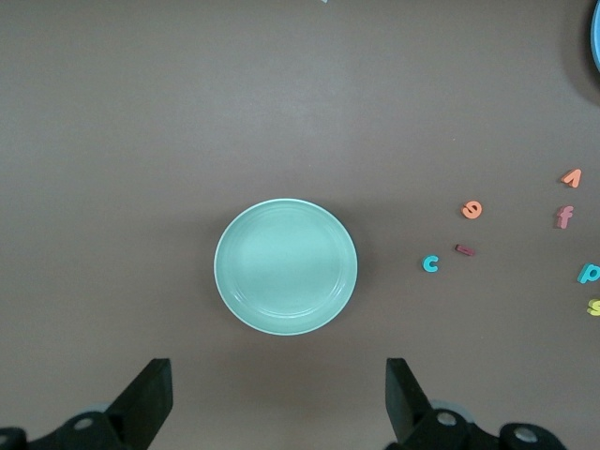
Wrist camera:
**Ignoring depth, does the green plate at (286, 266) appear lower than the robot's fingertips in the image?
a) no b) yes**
a

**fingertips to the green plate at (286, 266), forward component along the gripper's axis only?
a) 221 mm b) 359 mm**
b

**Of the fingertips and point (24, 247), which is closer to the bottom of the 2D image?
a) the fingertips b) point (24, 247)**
a

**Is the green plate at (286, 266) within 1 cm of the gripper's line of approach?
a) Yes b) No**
b

